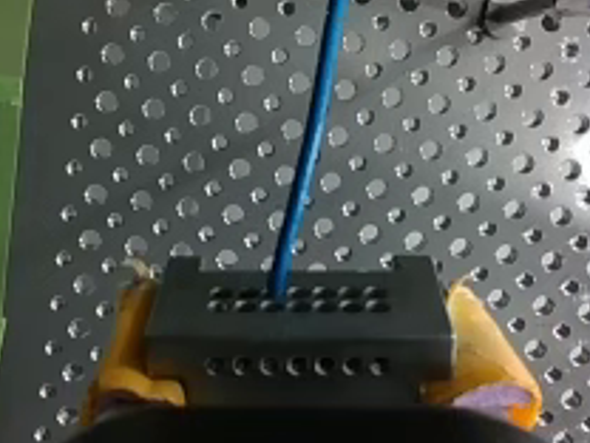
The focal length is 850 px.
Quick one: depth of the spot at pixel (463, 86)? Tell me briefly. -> Approximately 366 mm.
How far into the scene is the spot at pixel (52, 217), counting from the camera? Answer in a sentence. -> Its depth is about 367 mm.
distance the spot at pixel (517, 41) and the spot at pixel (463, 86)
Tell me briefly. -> Just about 29 mm.
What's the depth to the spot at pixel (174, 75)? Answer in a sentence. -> The spot at pixel (174, 75) sits about 358 mm away.
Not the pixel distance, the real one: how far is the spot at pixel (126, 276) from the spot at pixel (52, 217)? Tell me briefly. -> Best guess: 41 mm.
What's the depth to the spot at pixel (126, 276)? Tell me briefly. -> 372 mm from the camera.
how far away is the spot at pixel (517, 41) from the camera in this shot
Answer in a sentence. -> I'd say 364 mm.
